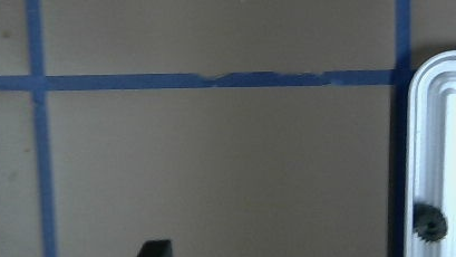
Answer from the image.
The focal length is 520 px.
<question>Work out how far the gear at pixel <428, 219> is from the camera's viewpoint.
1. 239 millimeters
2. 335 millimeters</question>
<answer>2</answer>
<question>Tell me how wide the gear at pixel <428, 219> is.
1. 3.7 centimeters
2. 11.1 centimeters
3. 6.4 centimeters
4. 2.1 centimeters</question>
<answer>4</answer>
